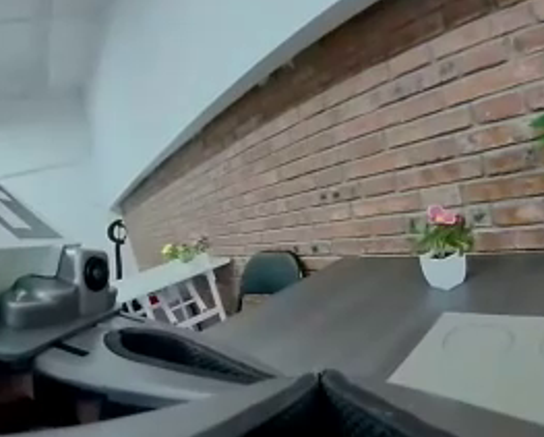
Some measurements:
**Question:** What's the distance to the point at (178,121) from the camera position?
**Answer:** 145.9 centimeters, roughly.

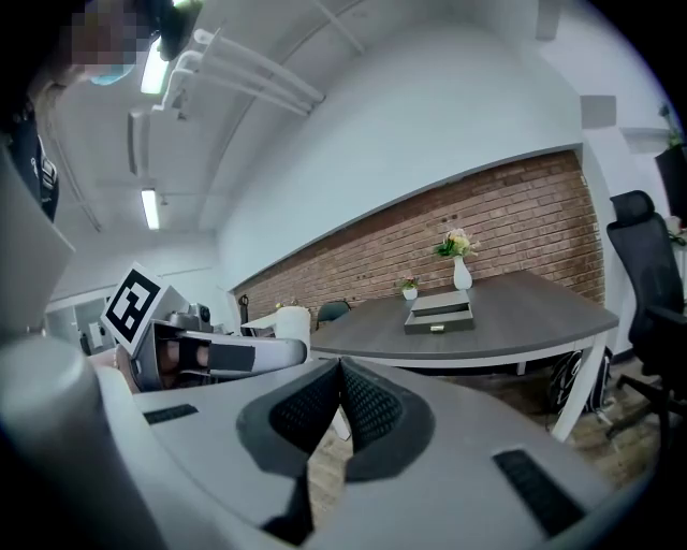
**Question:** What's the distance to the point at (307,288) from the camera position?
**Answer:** 182.3 centimeters, roughly.

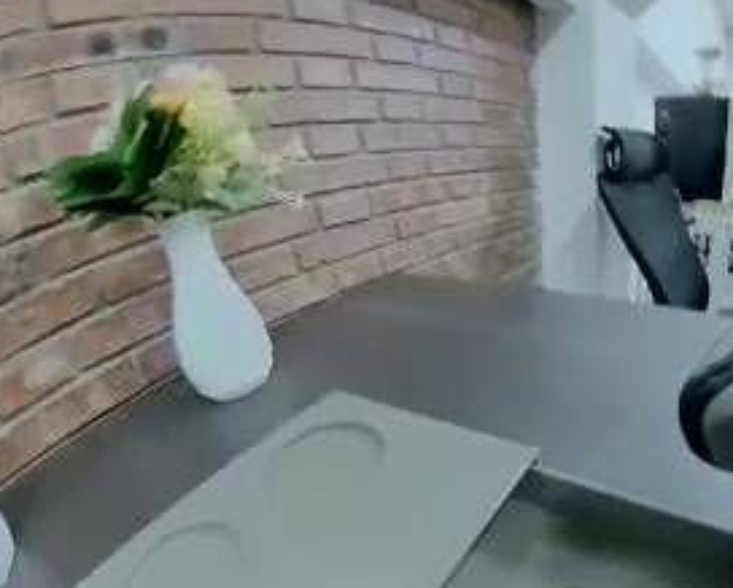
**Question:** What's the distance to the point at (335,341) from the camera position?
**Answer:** 58.4 centimeters, roughly.

